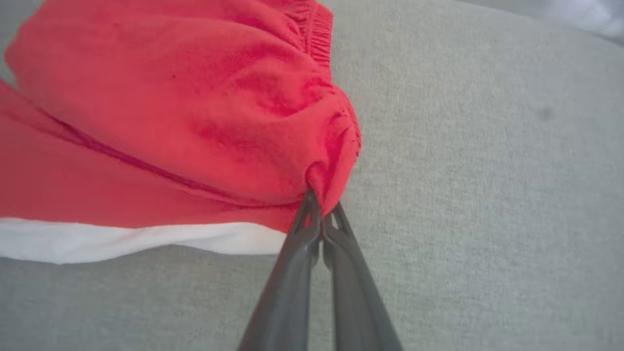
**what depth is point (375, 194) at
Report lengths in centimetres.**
16.7

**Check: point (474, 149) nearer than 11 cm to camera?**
no

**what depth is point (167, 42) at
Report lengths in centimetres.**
15.5

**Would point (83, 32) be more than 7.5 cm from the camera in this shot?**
yes

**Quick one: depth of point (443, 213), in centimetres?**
16.5

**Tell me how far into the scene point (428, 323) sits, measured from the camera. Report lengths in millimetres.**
146

